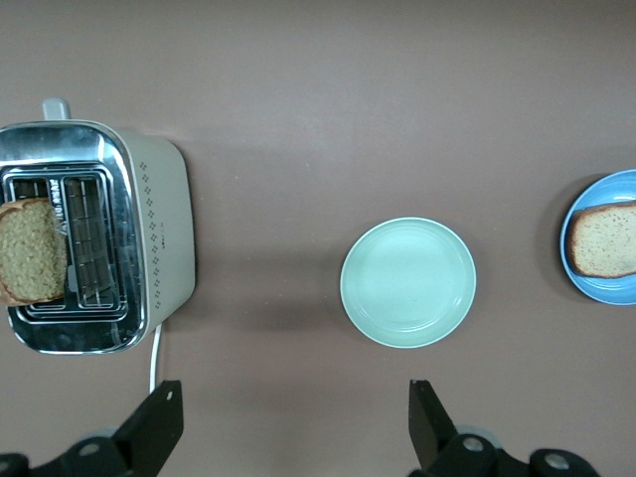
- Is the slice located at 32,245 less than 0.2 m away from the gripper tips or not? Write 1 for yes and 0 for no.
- 0
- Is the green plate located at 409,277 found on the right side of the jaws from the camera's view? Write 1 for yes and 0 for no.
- 1
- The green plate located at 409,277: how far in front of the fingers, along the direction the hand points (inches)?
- That'd be 16.4 in.
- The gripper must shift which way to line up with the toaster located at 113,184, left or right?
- Left, that's it.
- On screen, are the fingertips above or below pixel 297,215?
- The fingertips appear below pixel 297,215 in the shot.
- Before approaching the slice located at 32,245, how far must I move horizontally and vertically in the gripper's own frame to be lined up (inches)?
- The gripper should go 11.2 in left and 1.5 in up.
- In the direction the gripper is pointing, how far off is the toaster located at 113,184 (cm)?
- Still 23.3 cm.
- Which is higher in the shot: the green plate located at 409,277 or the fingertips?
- In the shot, the green plate located at 409,277 appears higher than the fingertips.
